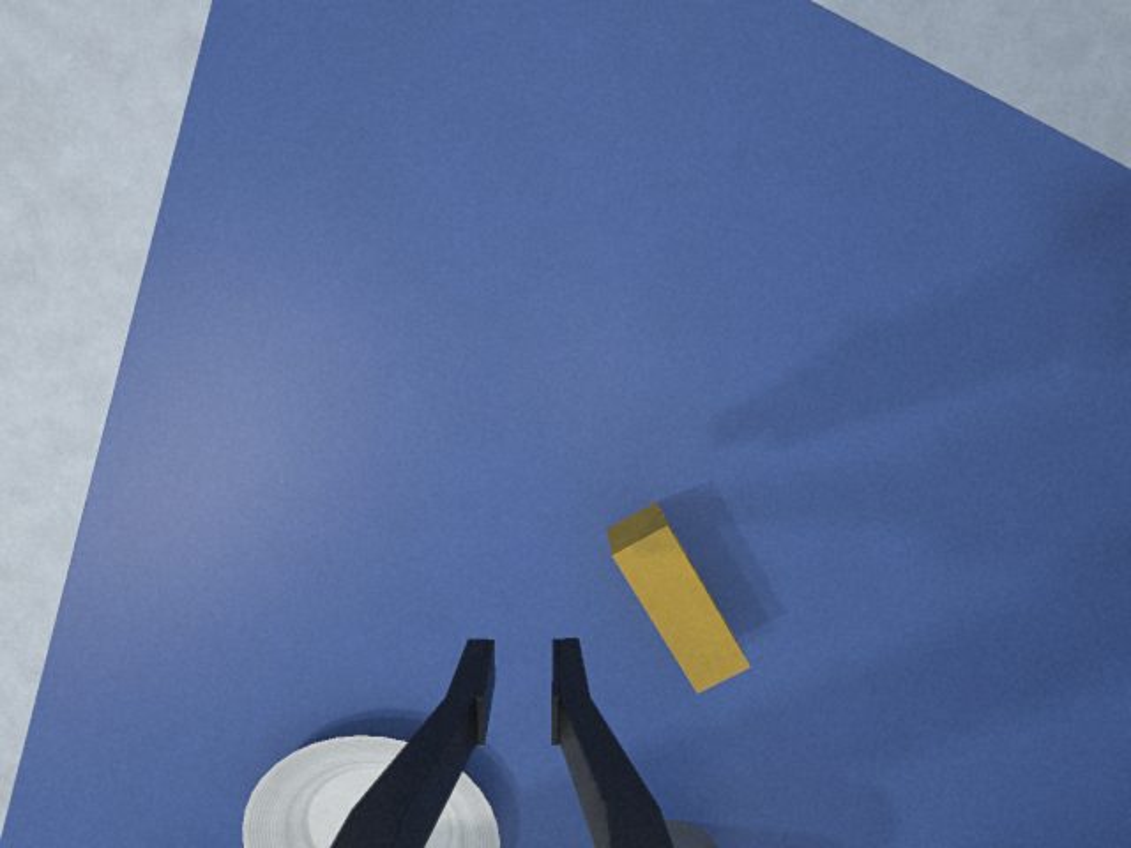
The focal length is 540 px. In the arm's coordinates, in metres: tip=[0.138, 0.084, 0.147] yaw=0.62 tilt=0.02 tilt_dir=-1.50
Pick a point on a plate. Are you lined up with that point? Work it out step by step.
Plate: pixel (334, 783)
Going straight down, the gripper lands at: (538, 519)
Gap right in the picture ≈ -0.122 m
Gap up in the picture ≈ -0.167 m
Picture right, in the arm's axes = (cos(yaw), sin(yaw)) = (cos(0.62), sin(0.62)) = (0.814, 0.581)
Picture up, in the arm's axes = (-sin(yaw), cos(yaw)) = (-0.581, 0.814)
Move = gap right · picture right + gap up · picture up = -0.122 · (0.814, 0.581) + (-0.167) · (-0.581, 0.814) = (-0.002, -0.207) m
Goal = tip + move = (0.138, 0.084) + (-0.002, -0.207) = (0.136, -0.123) m
Length of the move = √((-0.002)² + (-0.207)²) = 0.207 m
Lined up (within 0.02 m)? 0.207 ≥ 0.02, so no
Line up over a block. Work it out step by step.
Block: pixel (675, 598)
Going straight down, the gripper lands at: (538, 519)
Gap right in the picture ≈ 0.068 m
Gap up in the picture ≈ -0.028 m
Picture right, in the arm's axes = (cos(yaw), sin(yaw)) = (cos(0.62), sin(0.62)) = (0.814, 0.581)
Picture up, in the arm's axes = (-sin(yaw), cos(yaw)) = (-0.581, 0.814)
Move = gap right · picture right + gap up · picture up = 0.068 · (0.814, 0.581) + (-0.028) · (-0.581, 0.814) = (0.072, 0.017) m
Goal = tip + move = (0.138, 0.084) + (0.072, 0.017) = (0.210, 0.101) m
Length of the move = √(0.072² + 0.017²) = 0.074 m
Lined up already (within 0.02 m)? 0.074 ≥ 0.02, so no
